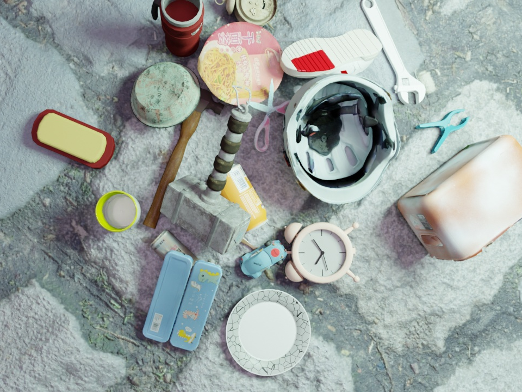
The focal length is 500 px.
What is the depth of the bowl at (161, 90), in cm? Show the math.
Edge pixels: (130, 95), (200, 95)
Physical size parallel to the image plane ~ 14.8 cm
Apparent size = 200 - 130 = 70 px
Distance from the camera = focal length * physical size / apparent size = 500 * 14.8 / 70 = 105.7 cm
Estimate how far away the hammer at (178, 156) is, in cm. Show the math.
Edge pixels: (212, 98), (143, 224)
Physical size parallel to the image plane ~ 31.3 cm
Apparent size = sqrt((212 - 143)**2 + (224 - 98)**2) = 144 px
Distance from the camera = focal length * physical size / apparent size = 500 * 31.3 / 144 = 108.7 cm
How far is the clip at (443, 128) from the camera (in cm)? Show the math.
Edge pixels: (415, 128), (469, 117)
Physical size parallel to the image plane ~ 12.7 cm
Apparent size = sqrt((469 - 415)**2 + (128 - 117)**2) = 55 px
Distance from the camera = focal length * physical size / apparent size = 500 * 12.7 / 55 = 115.5 cm
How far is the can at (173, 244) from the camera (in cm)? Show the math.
Edge pixels: (160, 232), (193, 263)
Physical size parallel to the image plane ~ 9.7 cm
Apparent size = sqrt((193 - 160)**2 + (263 - 232)**2) = 45 px
Distance from the camera = focal length * physical size / apparent size = 500 * 9.7 / 45 = 107.8 cm
